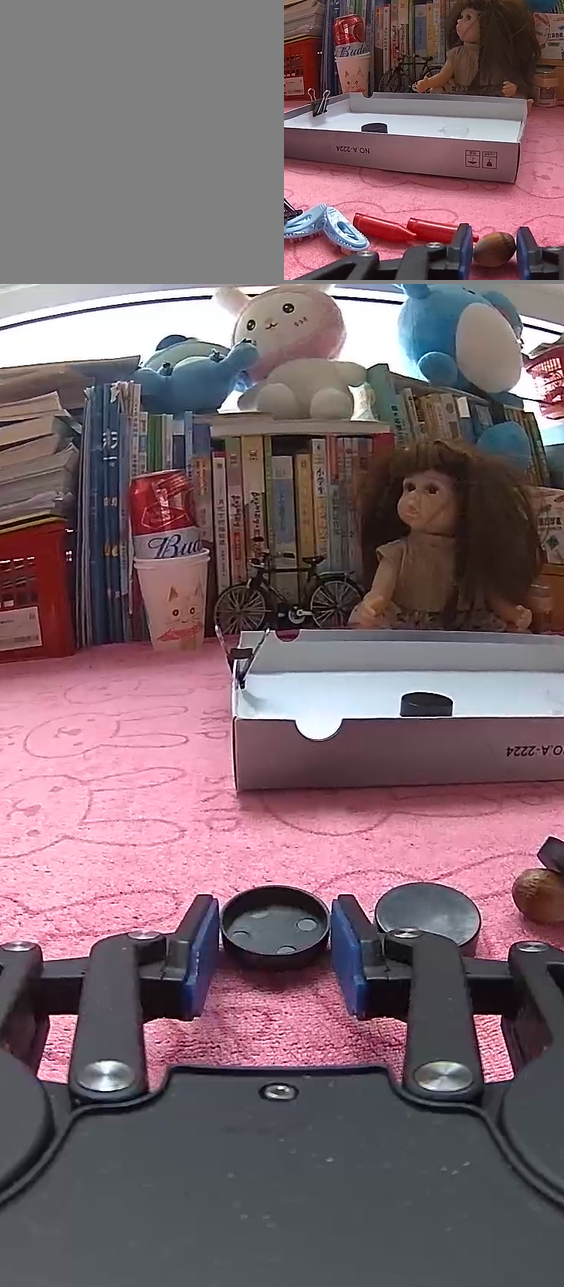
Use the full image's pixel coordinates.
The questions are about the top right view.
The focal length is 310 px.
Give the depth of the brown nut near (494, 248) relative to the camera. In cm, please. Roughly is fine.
roughly 14 cm
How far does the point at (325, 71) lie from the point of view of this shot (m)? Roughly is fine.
roughly 0.74 m
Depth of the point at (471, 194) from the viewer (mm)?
roughly 244 mm
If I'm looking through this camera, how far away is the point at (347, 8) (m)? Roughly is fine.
roughly 0.69 m
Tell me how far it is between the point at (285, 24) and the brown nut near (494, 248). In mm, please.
roughly 761 mm
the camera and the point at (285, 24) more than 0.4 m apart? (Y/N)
Y
